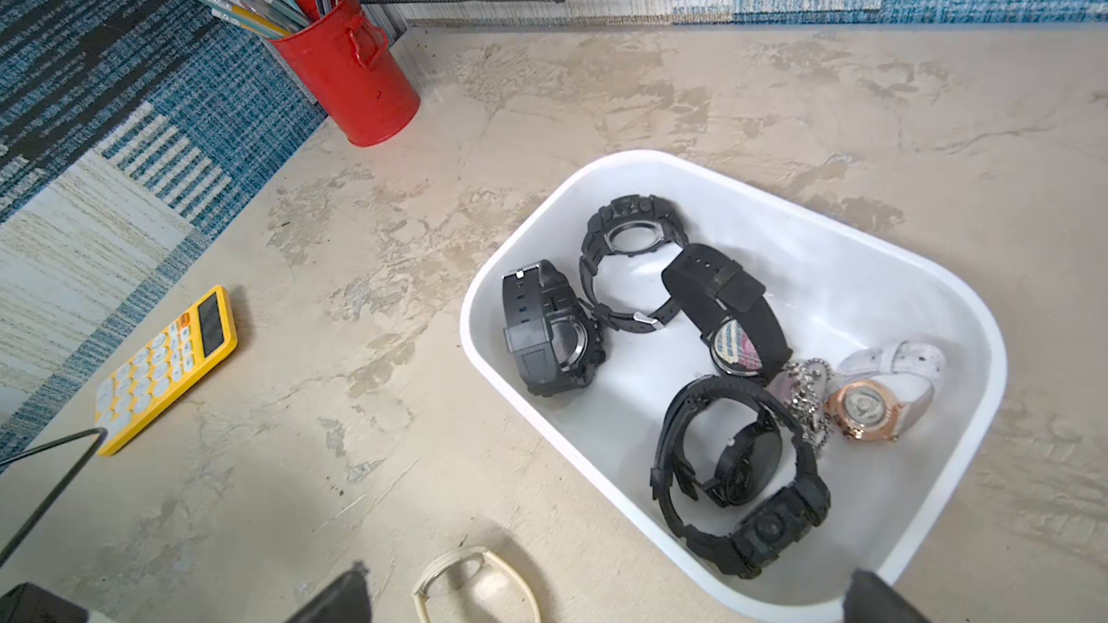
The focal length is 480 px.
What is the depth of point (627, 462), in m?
0.278
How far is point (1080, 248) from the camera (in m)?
0.269
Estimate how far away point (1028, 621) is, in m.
0.200
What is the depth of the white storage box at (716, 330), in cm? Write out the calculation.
Physical size ≈ 25.7 cm
Endpoints: (558, 189), (933, 524)
Size in the image = √((933 - 558)² + (524 - 189)²) = 503 px
Distance from the camera = focal length × physical size / size in the image = 480 × 25.7 / 503 = 24.5 cm
